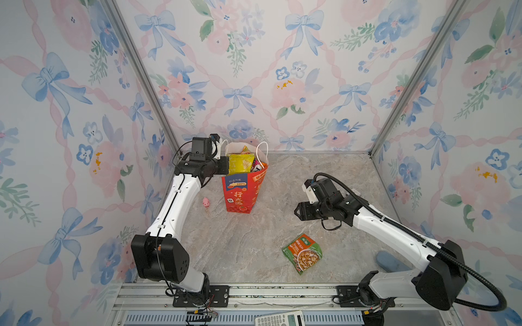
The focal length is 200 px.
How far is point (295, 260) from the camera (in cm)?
82.5
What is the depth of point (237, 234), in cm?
91.3
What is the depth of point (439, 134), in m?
0.80
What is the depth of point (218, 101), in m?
1.02
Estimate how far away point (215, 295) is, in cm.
75.2
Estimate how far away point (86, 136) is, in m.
0.60
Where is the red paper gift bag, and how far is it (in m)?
(242, 191), 0.858 m
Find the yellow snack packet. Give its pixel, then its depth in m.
(238, 163), 0.865 m
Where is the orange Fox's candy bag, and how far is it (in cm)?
(256, 166), 87.5 cm
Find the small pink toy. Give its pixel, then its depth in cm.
(206, 202), 98.7 cm
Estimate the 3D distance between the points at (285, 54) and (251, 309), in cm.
101.1
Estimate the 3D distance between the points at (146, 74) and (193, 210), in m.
0.65
